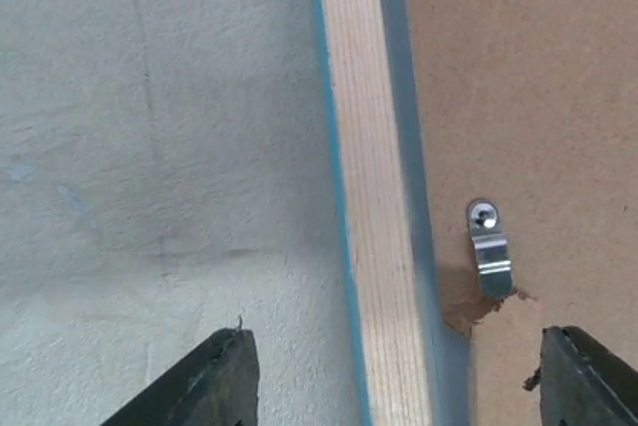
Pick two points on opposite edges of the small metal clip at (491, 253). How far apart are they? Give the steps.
Physical size ≈ 2.7 cm
Endpoints: (480, 198), (501, 298)
Size in the image = √((501 − 480)² + (298 − 198)²) = 102 px
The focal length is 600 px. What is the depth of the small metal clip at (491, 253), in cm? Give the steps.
Depth = focal length × physical size / size in the image = 600 × 2.7 / 102 = 15.9 cm
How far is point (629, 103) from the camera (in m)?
0.17
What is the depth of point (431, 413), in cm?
14.3
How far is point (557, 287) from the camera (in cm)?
16.2
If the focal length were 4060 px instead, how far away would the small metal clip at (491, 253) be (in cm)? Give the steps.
Depth = focal length × physical size / size in the image = 4060 × 2.7 / 102 = 107.5 cm
